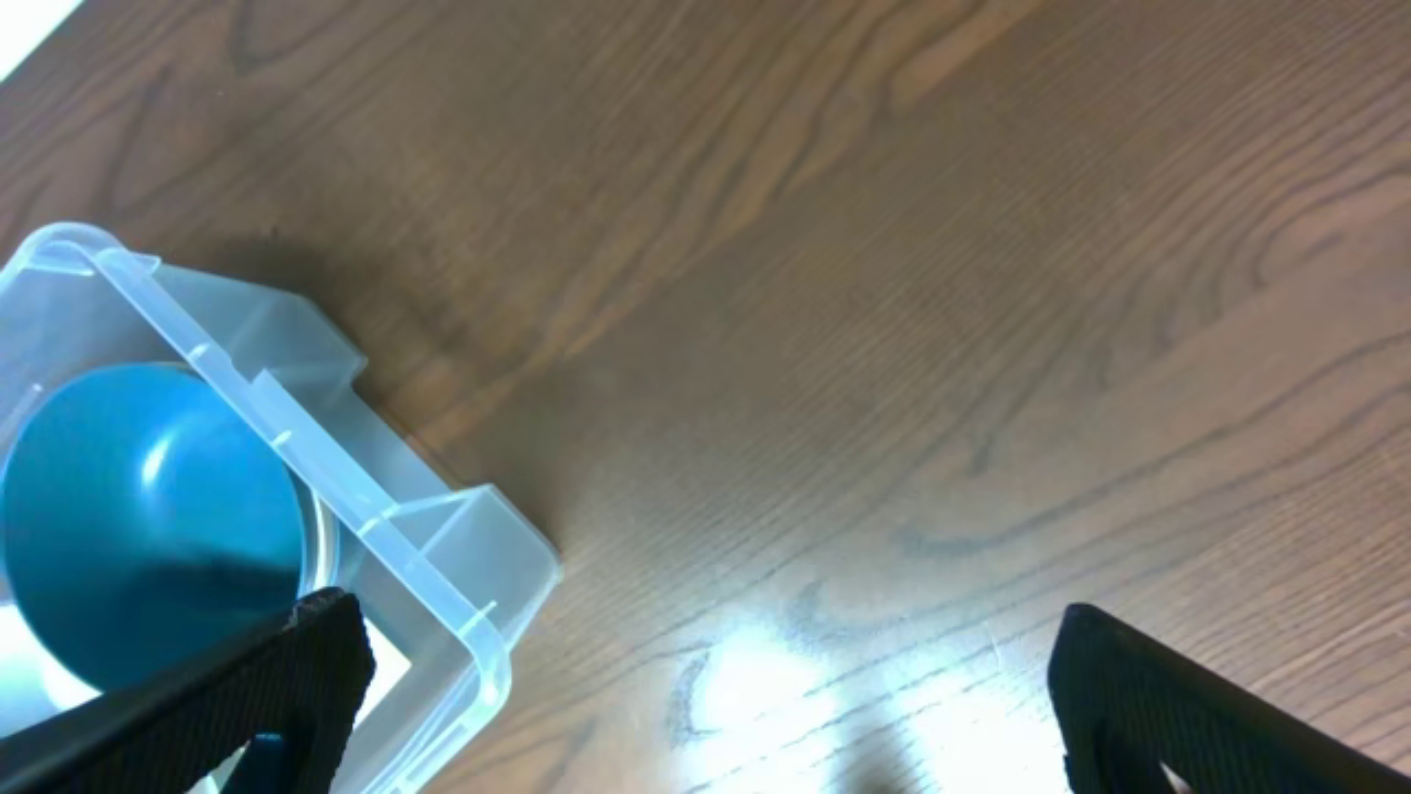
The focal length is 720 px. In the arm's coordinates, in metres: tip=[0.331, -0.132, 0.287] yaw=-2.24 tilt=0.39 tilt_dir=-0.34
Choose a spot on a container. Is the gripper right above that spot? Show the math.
Container: pixel (448, 565)
Spot straight below the gripper: (776, 428)
Gap right in the image: about -0.141 m
Gap up in the image: about -0.054 m
Image right, in the arm's axes = (cos(yaw), sin(yaw)) = (cos(-2.24), sin(-2.24)) = (-0.620, -0.784)
Image up, in the arm's axes = (-sin(yaw), cos(yaw)) = (0.784, -0.620)
Move = gap right * image right + gap up * image up = -0.141 * (-0.620, -0.784) + (-0.054) * (0.784, -0.620) = (0.045, 0.144) m
Goal = tip + move = (0.331, -0.132) + (0.045, 0.144) = (0.376, 0.012) m
Length of the move = sqrt(0.045^2 + 0.144^2) = 0.151 m
Lined up (within 0.02 m)? 0.151 >= 0.02, so no
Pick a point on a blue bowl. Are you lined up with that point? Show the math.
Blue bowl: pixel (148, 497)
Spot straight below the gripper: (776, 428)
Gap right in the image: about -0.354 m
Gap up in the image: about -0.042 m
Image right, in the arm's axes = (cos(yaw), sin(yaw)) = (cos(-2.24), sin(-2.24)) = (-0.620, -0.784)
Image up, in the arm's axes = (-sin(yaw), cos(yaw)) = (0.784, -0.620)
Move = gap right * image right + gap up * image up = -0.354 * (-0.620, -0.784) + (-0.042) * (0.784, -0.620) = (0.187, 0.304) m
Goal = tip + move = (0.331, -0.132) + (0.187, 0.304) = (0.518, 0.172) m
Length of the move = sqrt(0.187^2 + 0.304^2) = 0.357 m
Lined up (within 0.02 m)? 0.357 >= 0.02, so no
